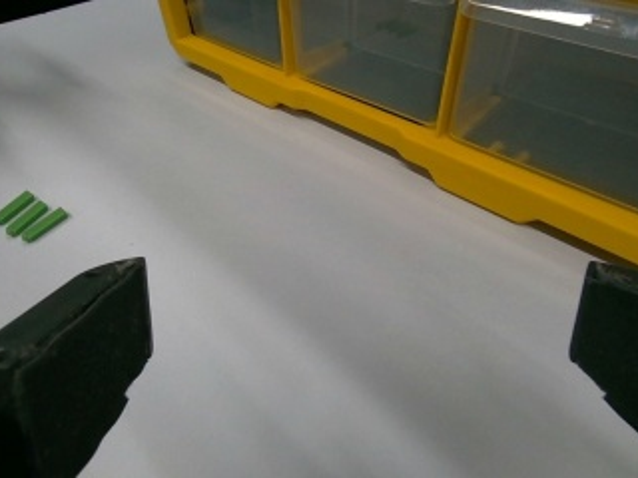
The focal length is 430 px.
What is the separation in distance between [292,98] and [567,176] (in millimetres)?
178

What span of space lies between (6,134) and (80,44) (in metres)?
0.16

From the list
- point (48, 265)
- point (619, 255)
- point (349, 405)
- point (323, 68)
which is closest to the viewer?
point (349, 405)

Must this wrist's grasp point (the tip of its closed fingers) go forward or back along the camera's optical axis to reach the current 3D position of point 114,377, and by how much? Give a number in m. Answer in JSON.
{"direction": "back", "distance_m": 0.034}

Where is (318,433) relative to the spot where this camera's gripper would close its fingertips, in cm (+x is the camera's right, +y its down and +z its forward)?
(-0.9, 6.4, 4.4)

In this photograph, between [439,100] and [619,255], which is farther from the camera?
[439,100]

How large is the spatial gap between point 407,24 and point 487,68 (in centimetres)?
4.8

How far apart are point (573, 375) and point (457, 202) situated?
10.4 cm

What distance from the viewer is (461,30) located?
20.1cm

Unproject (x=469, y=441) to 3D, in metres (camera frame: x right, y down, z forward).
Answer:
(0.053, 0.071, 0.151)

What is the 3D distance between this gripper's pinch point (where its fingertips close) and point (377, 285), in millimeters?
91

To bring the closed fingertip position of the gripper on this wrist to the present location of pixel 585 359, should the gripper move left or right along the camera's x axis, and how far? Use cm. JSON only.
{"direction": "right", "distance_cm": 4.2}

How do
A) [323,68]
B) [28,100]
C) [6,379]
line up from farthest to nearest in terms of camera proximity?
[28,100]
[323,68]
[6,379]

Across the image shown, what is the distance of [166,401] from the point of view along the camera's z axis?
16.9 centimetres

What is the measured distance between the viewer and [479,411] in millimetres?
158

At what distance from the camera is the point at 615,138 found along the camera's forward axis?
0.19 m

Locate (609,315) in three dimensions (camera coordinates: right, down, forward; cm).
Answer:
(5.1, 1.3, 7.5)

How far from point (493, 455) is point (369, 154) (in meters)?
0.18

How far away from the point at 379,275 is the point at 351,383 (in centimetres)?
5.5

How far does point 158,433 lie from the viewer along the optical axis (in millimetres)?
160

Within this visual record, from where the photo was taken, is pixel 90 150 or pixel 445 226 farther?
pixel 90 150

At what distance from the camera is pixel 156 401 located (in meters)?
0.17

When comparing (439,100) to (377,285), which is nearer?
(377,285)

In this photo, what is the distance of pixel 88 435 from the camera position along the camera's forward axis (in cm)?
7.1

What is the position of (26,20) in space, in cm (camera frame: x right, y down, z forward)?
(-33.0, -24.7, 48.5)

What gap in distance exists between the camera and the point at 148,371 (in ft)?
0.58

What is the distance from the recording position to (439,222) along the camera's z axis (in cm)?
22.6
